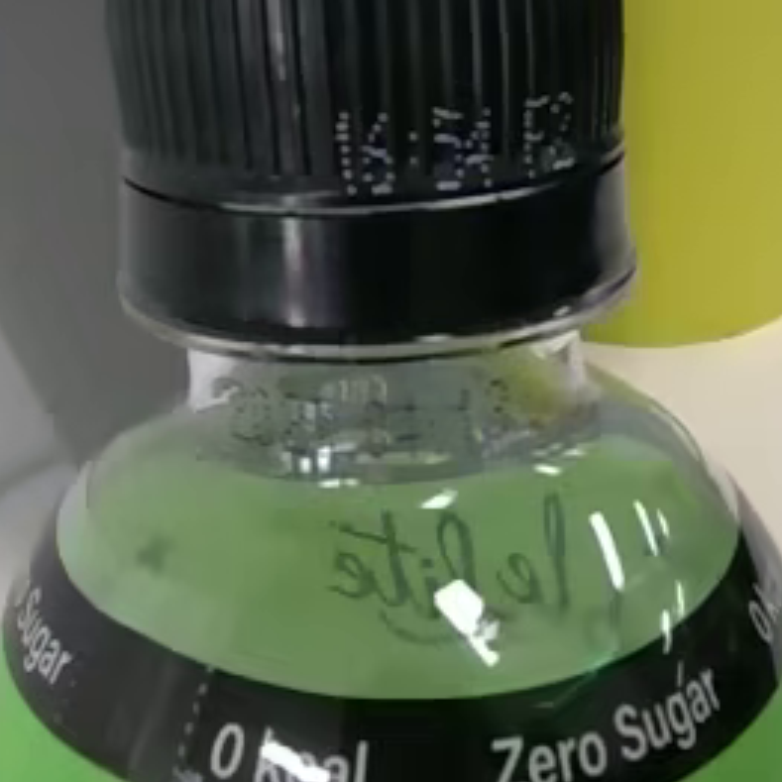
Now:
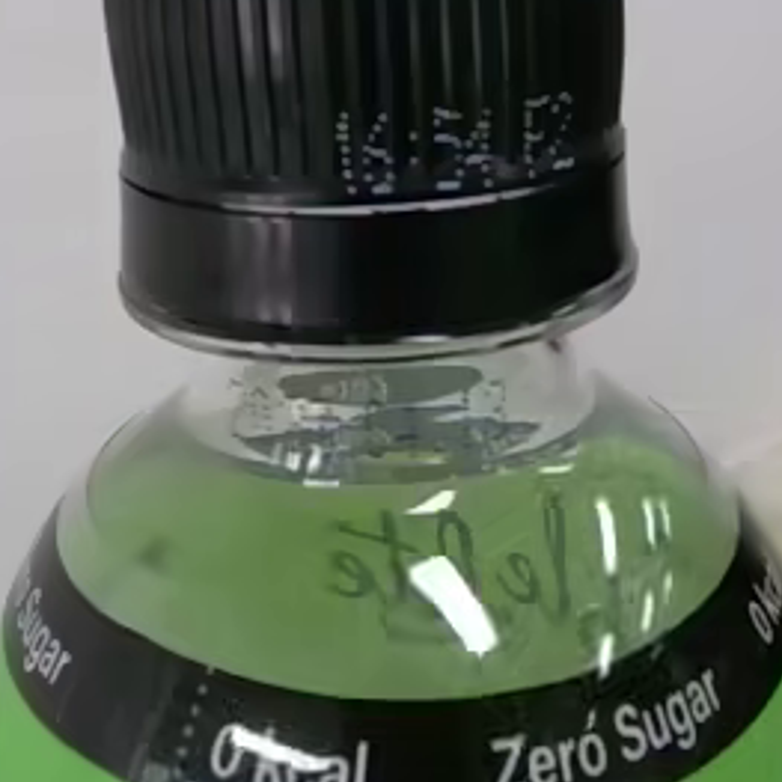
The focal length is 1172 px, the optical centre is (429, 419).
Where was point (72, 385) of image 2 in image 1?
out of view
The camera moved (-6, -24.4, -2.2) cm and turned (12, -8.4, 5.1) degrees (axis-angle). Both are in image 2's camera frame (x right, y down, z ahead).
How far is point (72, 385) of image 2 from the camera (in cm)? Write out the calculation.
Match in image 1: out of view, so can't triangulate
Estimated depth ≈ 50.0 cm
